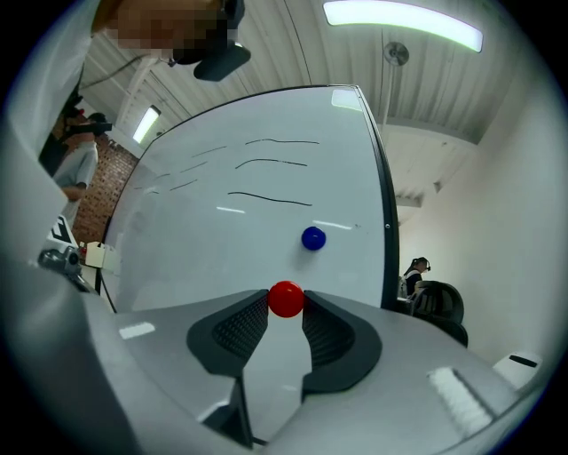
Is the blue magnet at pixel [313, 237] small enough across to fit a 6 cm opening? Yes
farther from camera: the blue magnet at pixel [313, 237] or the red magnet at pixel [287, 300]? blue magnet
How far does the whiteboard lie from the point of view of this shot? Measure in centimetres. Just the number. 18.4
